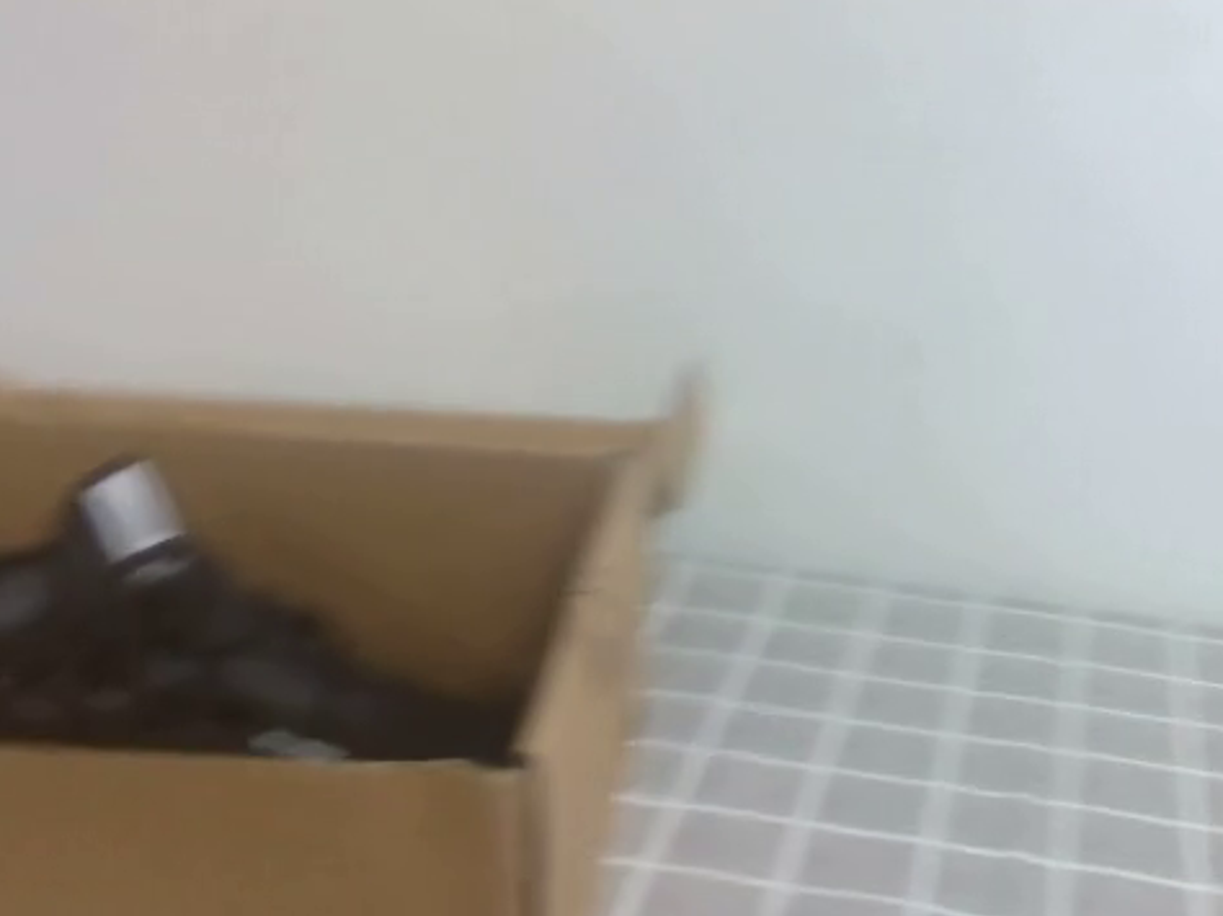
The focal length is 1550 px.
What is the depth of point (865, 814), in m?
0.589
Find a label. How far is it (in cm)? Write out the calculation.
Pixel: (132, 514)
Endpoints: (114, 474), (147, 547)
Size in the image = sqrt((147 - 114)**2 + (547 - 474)**2) = 80 px
Actual size ~ 2.6 cm
Depth = focal length * actual size / size in the image = 1550 * 2.6 / 80 = 50.4 cm
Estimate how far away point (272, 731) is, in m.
0.492
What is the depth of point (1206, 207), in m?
0.642
